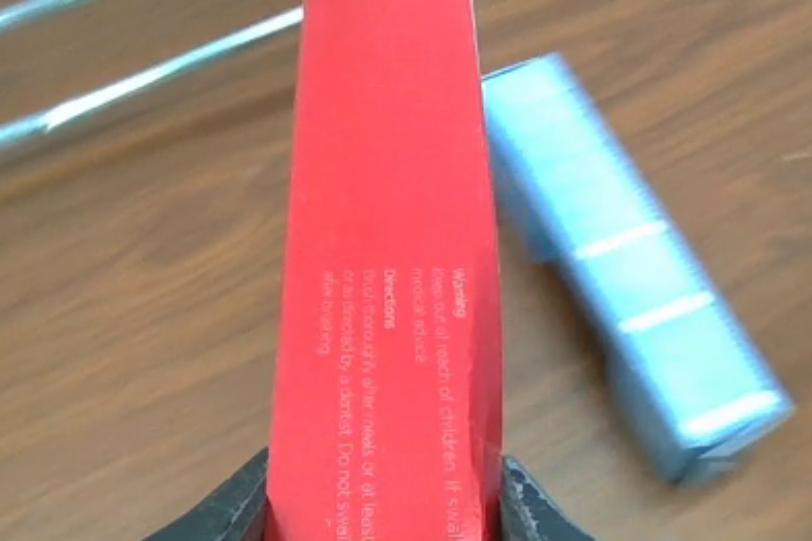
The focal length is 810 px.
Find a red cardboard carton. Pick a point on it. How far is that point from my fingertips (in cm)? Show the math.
Where the fingertips would meet: pixel (392, 478), depth ≈ 14.8 cm
Red cardboard carton: pixel (385, 257), depth ≈ 14.7 cm
Ahead = object depth − fingertip depth = 14.7 − 14.8 = -0.1 cm
Right of the fingertips ≈ -0.1 cm
Down from the fingertips ≈ -4.0 cm
Distance = √(ahead² + right² + down²) = √((-0.1)² + (-0.1)² + (-4.0)²) = 4.0 cm
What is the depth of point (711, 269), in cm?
30.6
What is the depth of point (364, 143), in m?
0.162
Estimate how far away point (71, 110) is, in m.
0.327
